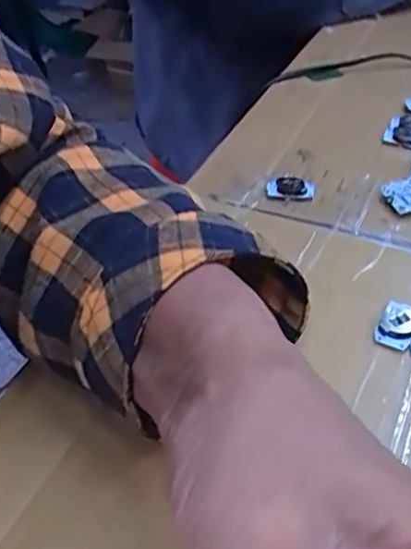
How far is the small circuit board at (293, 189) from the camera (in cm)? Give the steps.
Edge pixels: (265, 187), (315, 189)
Real size ≈ 3.1 cm
Size in the image = √((315 − 265)² + (189 − 187)²) = 50 px
Focal length ≈ 610 px
Distance = focal length × real size ÷ size in the image = 610 × 3.1 ÷ 50 = 37.8 cm
